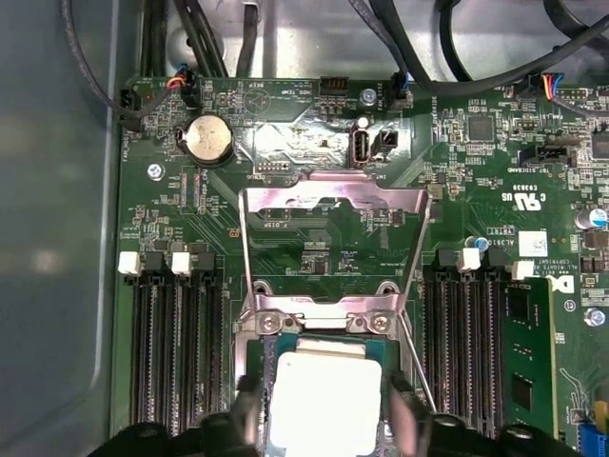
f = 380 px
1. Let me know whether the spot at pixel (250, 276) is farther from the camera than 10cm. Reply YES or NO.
YES
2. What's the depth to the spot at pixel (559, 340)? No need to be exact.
17cm
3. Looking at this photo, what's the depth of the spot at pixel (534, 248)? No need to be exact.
17cm
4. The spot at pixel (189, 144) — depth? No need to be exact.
16cm
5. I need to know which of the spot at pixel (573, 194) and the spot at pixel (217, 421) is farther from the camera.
the spot at pixel (573, 194)
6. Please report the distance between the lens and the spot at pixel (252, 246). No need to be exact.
17cm
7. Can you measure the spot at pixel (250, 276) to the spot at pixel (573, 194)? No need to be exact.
15cm
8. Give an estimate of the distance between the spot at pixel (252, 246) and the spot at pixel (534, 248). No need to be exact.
13cm
